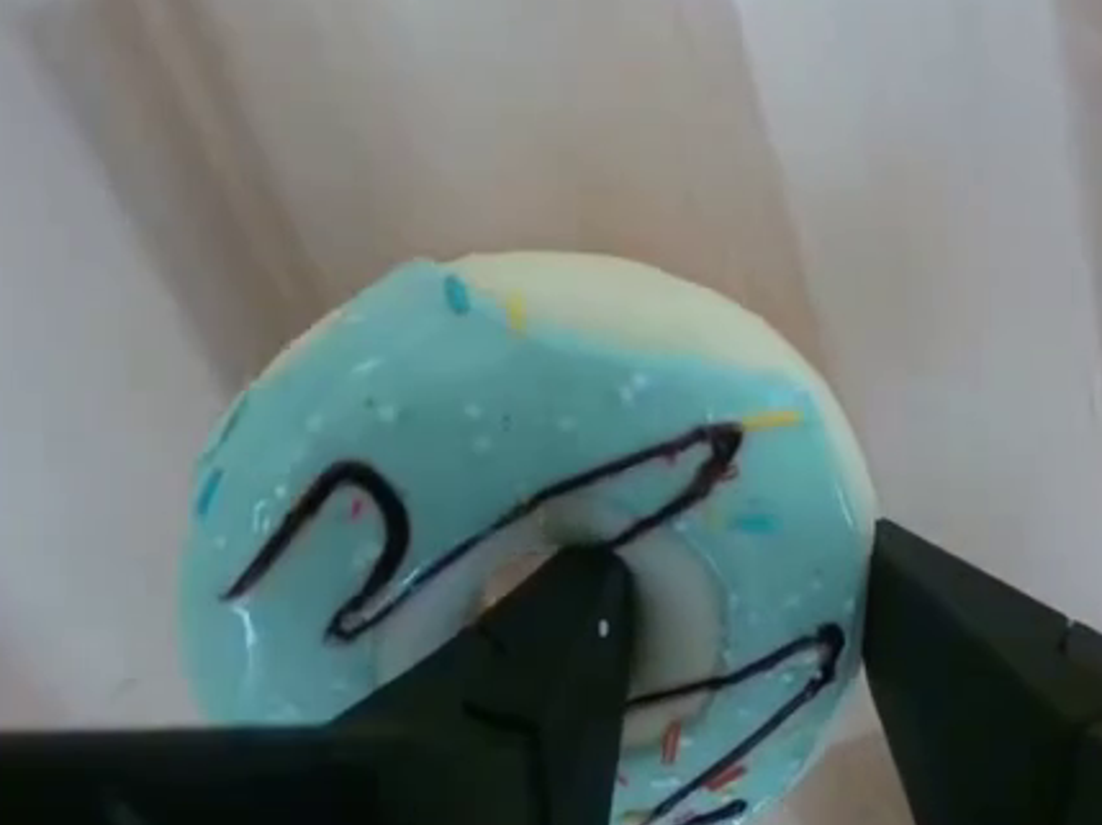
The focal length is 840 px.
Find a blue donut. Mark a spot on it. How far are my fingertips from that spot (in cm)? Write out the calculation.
Where the fingertips would meet: pixel (743, 551), depth ≈ 10.9 cm
Blue donut: pixel (463, 435), depth ≈ 8.9 cm
Forward = object depth - fingertip depth = 8.9 - 10.9 = -2.0 cm
Right of the fingertips ≈ -3.2 cm
Down from the fingertips ≈ -1.6 cm
Distance = sqrt(forward^2 + right^2 + down^2) = sqrt((-2.0)^2 + (-3.2)^2 + (-1.6)^2) = 4.1 cm
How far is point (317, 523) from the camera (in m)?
0.09
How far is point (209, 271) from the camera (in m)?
0.11
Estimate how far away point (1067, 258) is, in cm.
12.4
